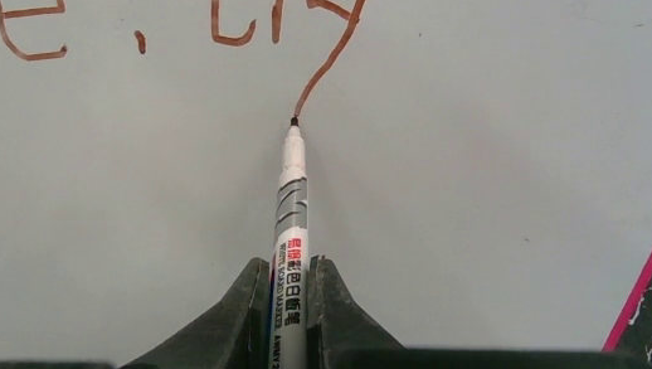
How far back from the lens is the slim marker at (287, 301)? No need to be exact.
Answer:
I'd say 13 cm.
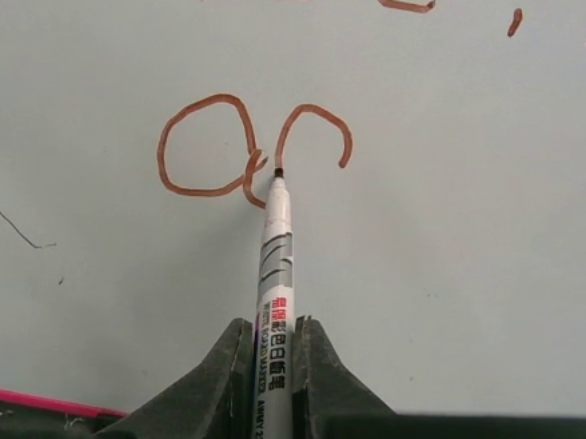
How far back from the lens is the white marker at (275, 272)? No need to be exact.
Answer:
I'd say 16 cm.
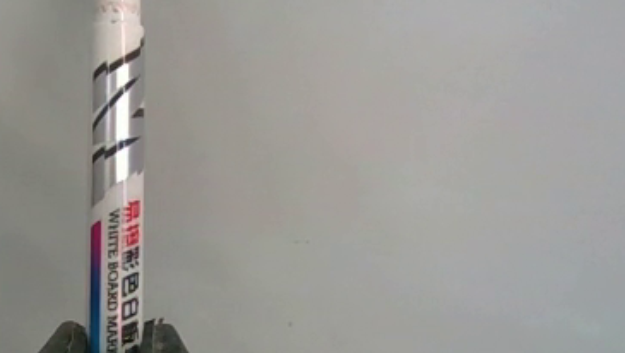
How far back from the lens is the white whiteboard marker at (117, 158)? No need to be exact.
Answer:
I'd say 13 cm.
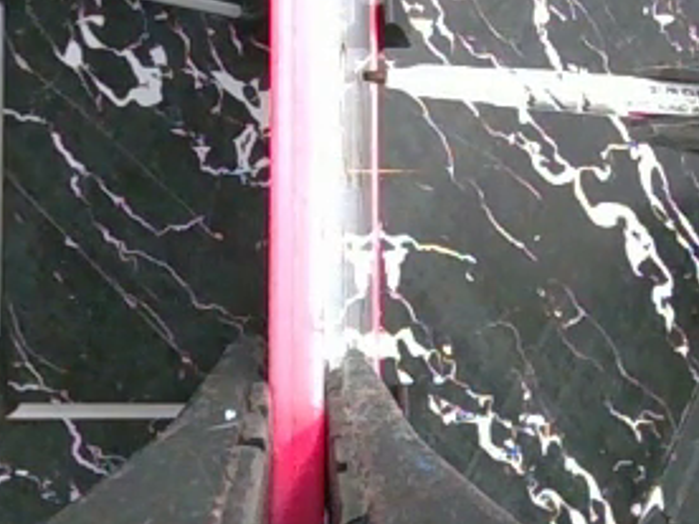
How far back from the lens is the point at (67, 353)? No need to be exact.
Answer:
I'd say 36 cm.
